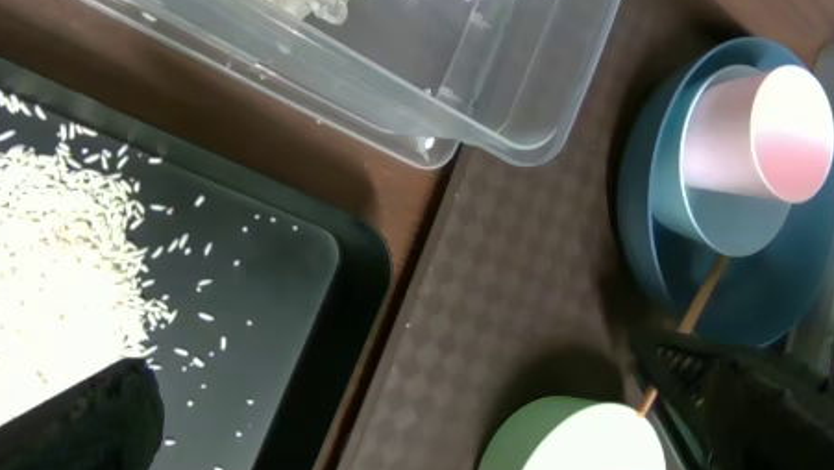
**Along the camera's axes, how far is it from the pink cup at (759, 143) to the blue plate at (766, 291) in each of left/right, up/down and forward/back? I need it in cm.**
right 6.4 centimetres, down 9.9 centimetres, forward 10.4 centimetres

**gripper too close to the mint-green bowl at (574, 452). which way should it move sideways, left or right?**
left

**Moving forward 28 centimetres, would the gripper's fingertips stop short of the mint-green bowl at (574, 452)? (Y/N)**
N

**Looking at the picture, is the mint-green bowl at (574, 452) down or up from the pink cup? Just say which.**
down

